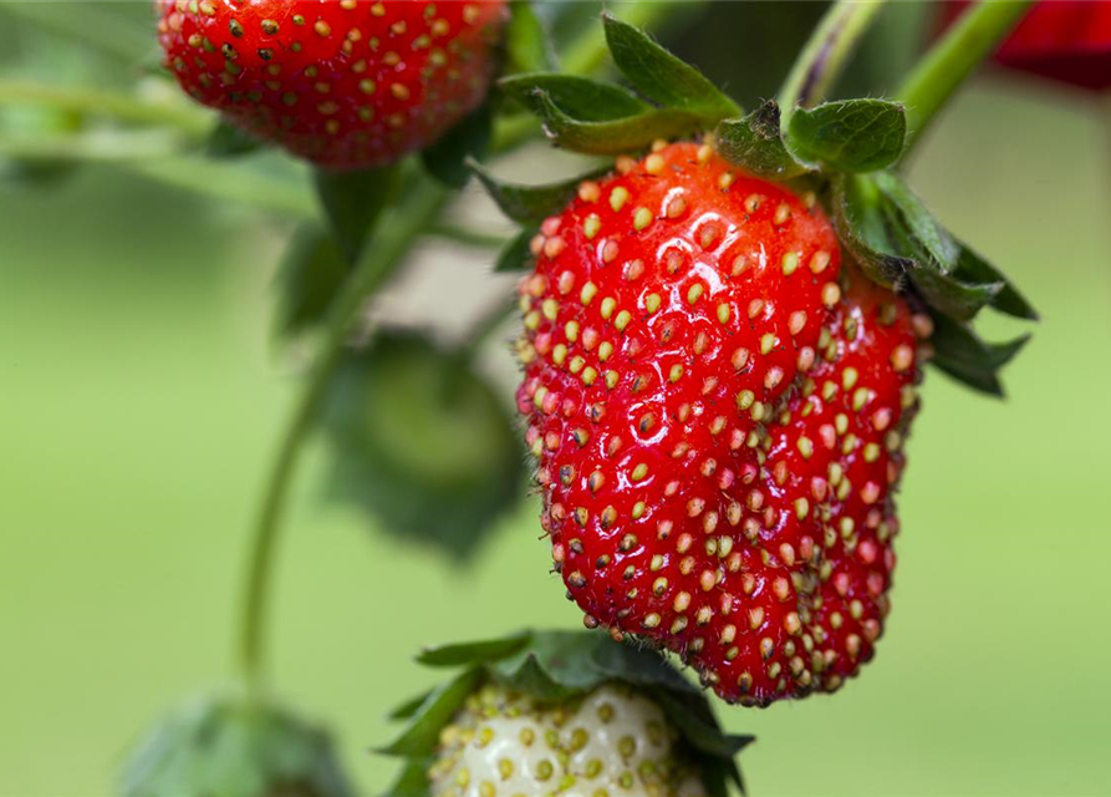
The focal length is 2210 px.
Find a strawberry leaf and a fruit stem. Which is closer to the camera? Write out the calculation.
Strawberry leaf: at (613, 128), depth: about 15.8 cm
Fruit stem: at (310, 404), depth: about 21.1 cm
Depths: 15.8 < 21.1
Answer: strawberry leaf
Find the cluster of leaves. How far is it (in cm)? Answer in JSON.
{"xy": [775, 155], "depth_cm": 15.4}
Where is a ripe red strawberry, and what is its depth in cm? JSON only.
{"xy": [712, 422], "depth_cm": 15.0}
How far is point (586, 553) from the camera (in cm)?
14.9
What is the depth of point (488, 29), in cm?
16.7
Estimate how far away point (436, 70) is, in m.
0.164
